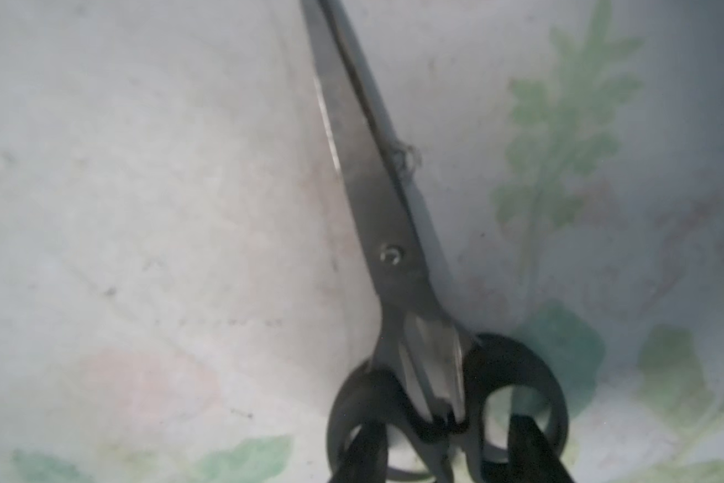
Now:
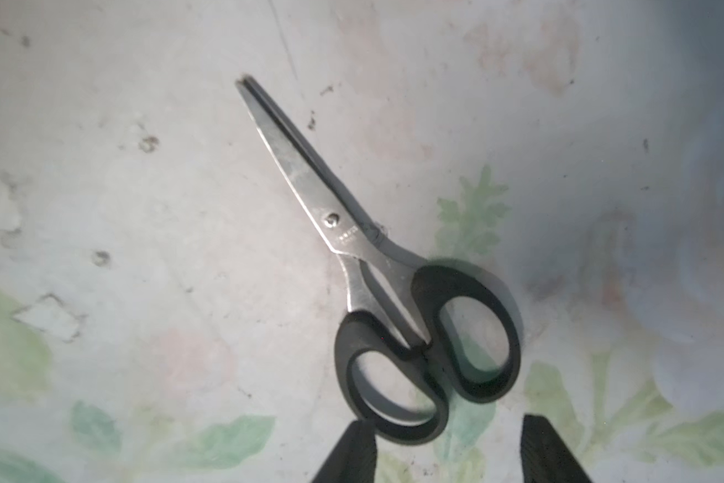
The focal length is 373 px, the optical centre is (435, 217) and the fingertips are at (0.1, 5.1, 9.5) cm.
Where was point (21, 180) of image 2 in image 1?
out of view
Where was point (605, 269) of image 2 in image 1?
out of view
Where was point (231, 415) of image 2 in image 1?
[232, 440]
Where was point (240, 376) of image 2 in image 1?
[229, 395]
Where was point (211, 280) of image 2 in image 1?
[139, 272]
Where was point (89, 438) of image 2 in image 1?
out of view
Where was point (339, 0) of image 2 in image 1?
out of view
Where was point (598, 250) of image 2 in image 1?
out of view
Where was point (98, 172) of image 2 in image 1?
out of view
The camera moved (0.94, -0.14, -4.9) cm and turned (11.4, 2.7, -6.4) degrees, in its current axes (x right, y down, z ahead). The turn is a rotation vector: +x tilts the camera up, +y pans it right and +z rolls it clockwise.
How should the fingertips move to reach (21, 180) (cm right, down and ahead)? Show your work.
Match in image 1: out of view, so can't triangulate
Depth by eye ≈ 9.6 cm
Right of the camera = (x - centre x) × depth / focal length = (21 - 435) × 9.6 / 373 = -10.7 cm
Down from the camera = (y - centre y) × depth / focal length = (180 - 217) × 9.6 / 373 = -1.0 cm
From the fingertips = (right, down, depth) - fingertips = (-10.7, -1.0, 9.6) - (0.1, 5.1, 9.5) = (-10.8, -6.1, 0.1) cm
Between the fingers? no
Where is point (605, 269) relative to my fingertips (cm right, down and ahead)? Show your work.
Match in image 1: out of view, so can't triangulate
Depth by eye ≈ 12.4 cm
Right of the camera = (x - centre x) × depth / focal length = (605 - 435) × 12.4 / 373 = 5.7 cm
Down from the camera = (y - centre y) × depth / focal length = (269 - 217) × 12.4 / 373 = 1.7 cm
From the fingertips = (right, down, depth) - fingertips = (5.7, 1.7, 12.4) - (0.1, 5.1, 9.5) = (5.6, -3.4, 2.9) cm
Between the fingers? no
